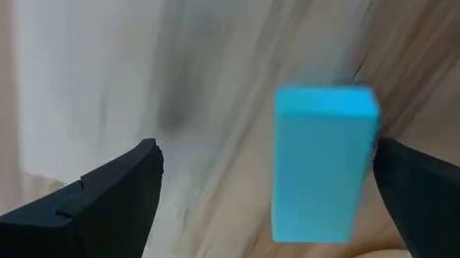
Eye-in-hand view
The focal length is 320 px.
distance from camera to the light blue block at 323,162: 9.7 cm
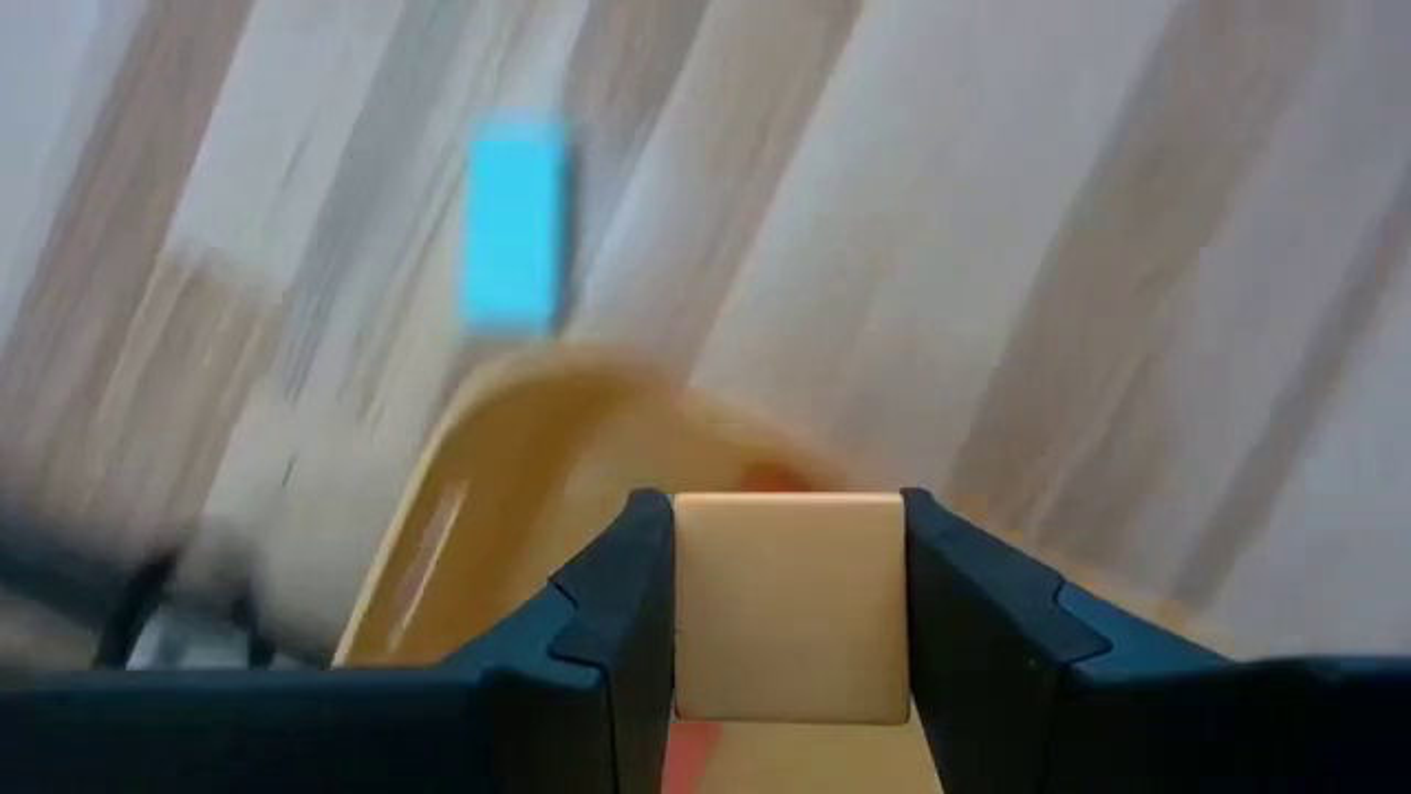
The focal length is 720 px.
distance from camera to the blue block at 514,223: 21.9 cm
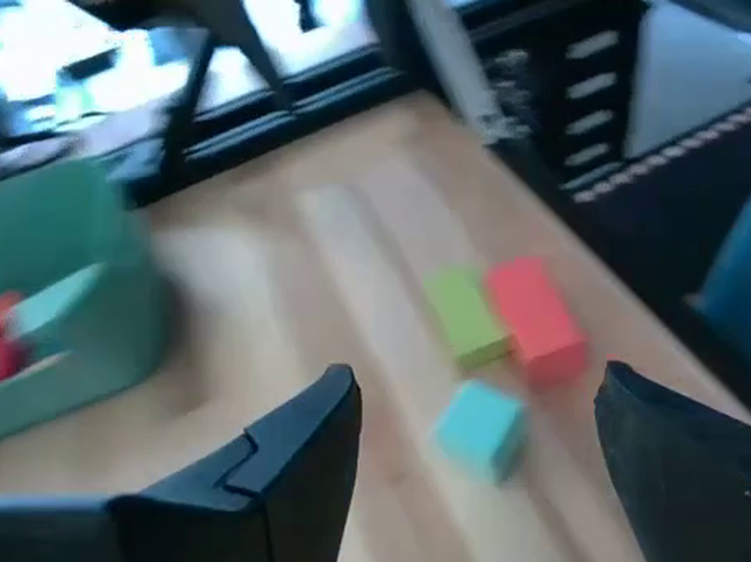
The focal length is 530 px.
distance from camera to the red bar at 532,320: 26.2 cm
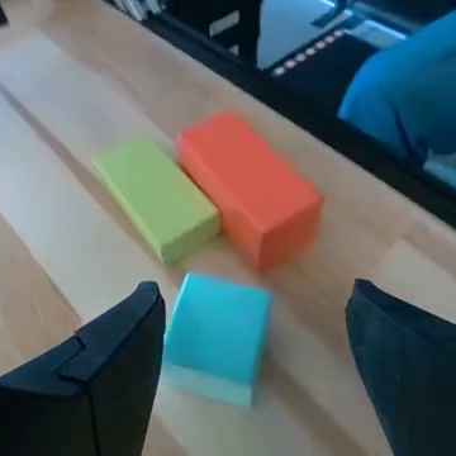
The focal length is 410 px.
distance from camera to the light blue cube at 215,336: 12.5 cm
